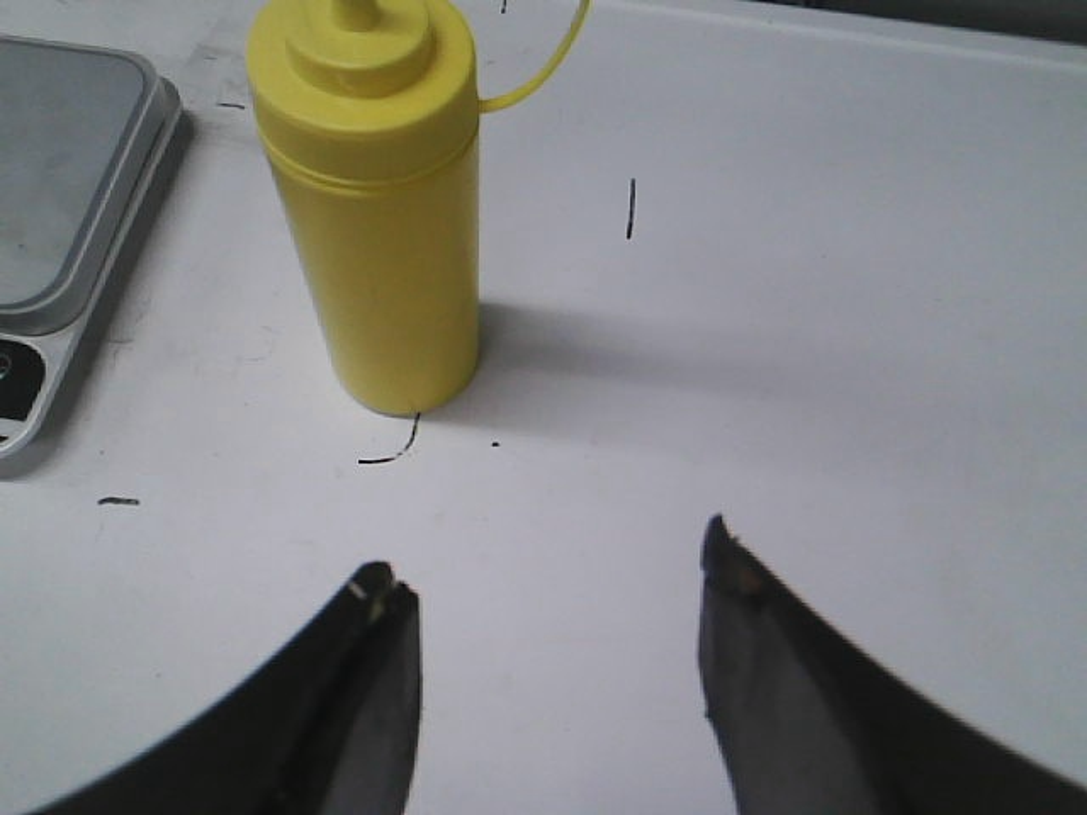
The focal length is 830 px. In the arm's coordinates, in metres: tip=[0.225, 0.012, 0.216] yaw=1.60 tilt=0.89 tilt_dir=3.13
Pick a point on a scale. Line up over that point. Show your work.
Scale: at (89, 114)
Where the gripper would land: (531, 775)
Gap right in the picture ~ -0.193 m
Gap up in the picture ~ 0.260 m
Picture right, in the arm's axes = (cos(yaw), sin(yaw)) = (cos(1.60), sin(1.60)) = (-0.029, 1.000)
Picture up, in the arm's axes = (-sin(yaw), cos(yaw)) = (-1.000, -0.029)
Move = gap right * picture right + gap up * picture up = -0.193 * (-0.029, 1.000) + 0.260 * (-1.000, -0.029) = (-0.254, -0.201) m
Target = tip + move = (0.225, 0.012) + (-0.254, -0.201) = (-0.029, -0.189) m
Length of the move = sqrt((-0.254)**2 + (-0.201)**2) = 0.324 m
Lined up before moving (within 0.02 m)? 0.324 >= 0.02, so no
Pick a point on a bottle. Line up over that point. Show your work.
Bottle: at (367, 106)
Where the gripper would land: (531, 775)
Gap right in the picture ~ -0.044 m
Gap up in the picture ~ 0.139 m
Picture right, in the arm's axes = (cos(yaw), sin(yaw)) = (cos(1.60), sin(1.60)) = (-0.029, 1.000)
Picture up, in the arm's axes = (-sin(yaw), cos(yaw)) = (-1.000, -0.029)
Move = gap right * picture right + gap up * picture up = -0.044 * (-0.029, 1.000) + 0.139 * (-1.000, -0.029) = (-0.138, -0.048) m
Target = tip + move = (0.225, 0.012) + (-0.138, -0.048) = (0.087, -0.036) m
Length of the move = sqrt((-0.138)**2 + (-0.048)**2) = 0.146 m
Lined up before moving (within 0.02 m)? 0.146 >= 0.02, so no
